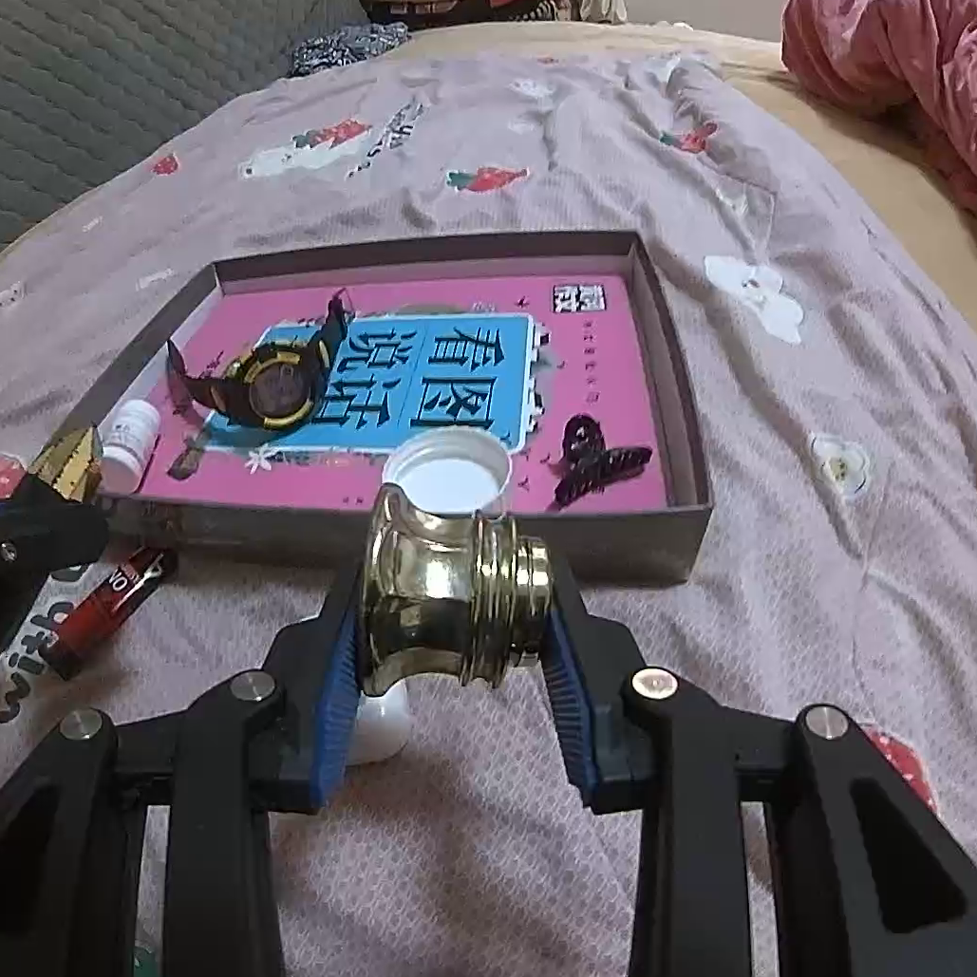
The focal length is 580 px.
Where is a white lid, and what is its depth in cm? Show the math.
Location: (442, 469)
Opposite edges: (383, 470), (510, 470)
Span in the image = 510 − 383 = 127 px
Real span ≈ 5.0 cm
Distance from the camera = focal length × real span ÷ span in the image = 580 × 5.0 ÷ 127 = 22.8 cm
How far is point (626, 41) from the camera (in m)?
1.127
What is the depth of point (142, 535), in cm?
23.5
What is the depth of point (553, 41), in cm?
115.7
